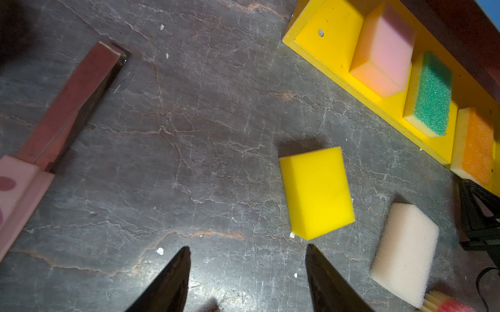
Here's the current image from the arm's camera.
[request] Would you say the white sponge seen at (407, 246) or the yellow base tier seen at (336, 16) is farther from the gripper's fingertips?
[reply] The yellow base tier
[request] The small yellow sponge seen at (313, 171) and the green sponge seen at (426, 113): which one is closer to the gripper's fingertips?
[reply] The small yellow sponge
